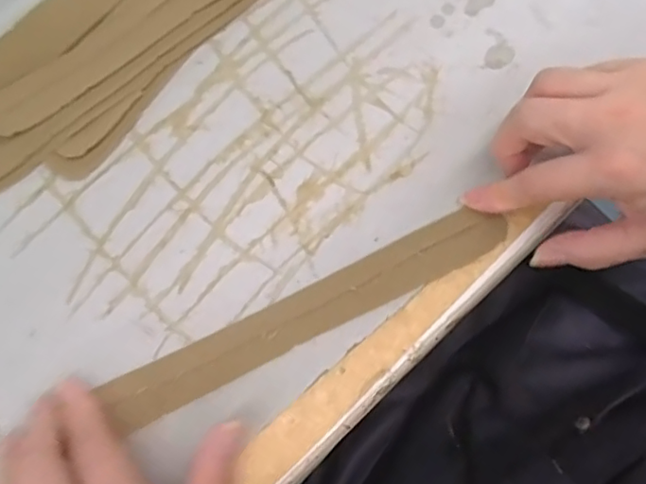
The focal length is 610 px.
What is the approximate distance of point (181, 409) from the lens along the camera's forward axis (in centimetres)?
30.1

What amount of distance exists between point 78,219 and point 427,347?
7.91 inches

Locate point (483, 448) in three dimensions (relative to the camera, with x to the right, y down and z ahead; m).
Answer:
(0.099, 0.127, 0.375)

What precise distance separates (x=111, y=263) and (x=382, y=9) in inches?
8.62

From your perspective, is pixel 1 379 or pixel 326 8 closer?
pixel 1 379

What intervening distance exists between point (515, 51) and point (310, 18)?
0.405 ft

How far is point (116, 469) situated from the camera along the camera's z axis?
0.905 feet

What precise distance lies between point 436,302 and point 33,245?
220 mm

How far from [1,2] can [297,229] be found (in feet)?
0.752

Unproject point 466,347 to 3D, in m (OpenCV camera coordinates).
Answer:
(0.108, 0.079, 0.458)

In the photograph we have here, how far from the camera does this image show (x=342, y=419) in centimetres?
30.5

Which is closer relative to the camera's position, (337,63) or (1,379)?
(1,379)

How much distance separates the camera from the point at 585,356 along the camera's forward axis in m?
0.397

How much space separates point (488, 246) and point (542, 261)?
2.8 centimetres

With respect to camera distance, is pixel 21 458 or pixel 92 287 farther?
pixel 92 287

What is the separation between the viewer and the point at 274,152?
0.346 m

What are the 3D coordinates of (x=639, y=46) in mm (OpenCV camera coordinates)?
(188, -116, 362)

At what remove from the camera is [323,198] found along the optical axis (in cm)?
33.8

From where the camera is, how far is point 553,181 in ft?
0.959

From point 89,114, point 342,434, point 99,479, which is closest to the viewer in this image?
point 99,479

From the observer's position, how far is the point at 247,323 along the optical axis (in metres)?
0.320

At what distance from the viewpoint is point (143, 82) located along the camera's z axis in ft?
1.155

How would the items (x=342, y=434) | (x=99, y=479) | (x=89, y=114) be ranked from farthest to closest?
(x=89, y=114)
(x=342, y=434)
(x=99, y=479)
